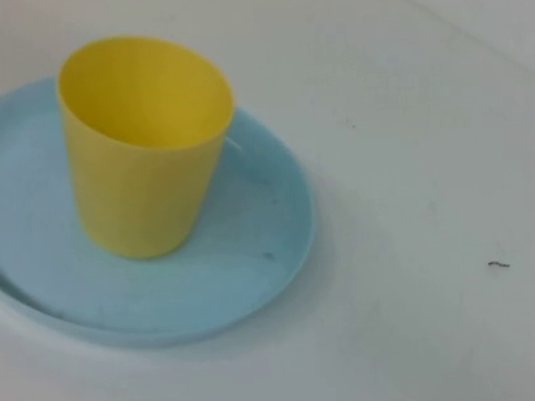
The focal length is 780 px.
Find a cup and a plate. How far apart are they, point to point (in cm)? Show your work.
Cup: pixel (145, 104), depth ~ 40.5 cm
Plate: pixel (5, 205), depth ~ 41.0 cm
Offset in the image plane ~ 8.9 cm
Depth offset = 41.0 - 40.5 = 0.5 cm
Total distance = sqrt(offset in the image plane**2 + depth offset**2) = sqrt(8.9**2 + 0.5**2) = 8.9 cm
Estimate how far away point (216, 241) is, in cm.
42.9
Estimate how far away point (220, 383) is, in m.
0.374
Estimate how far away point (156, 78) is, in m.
0.398
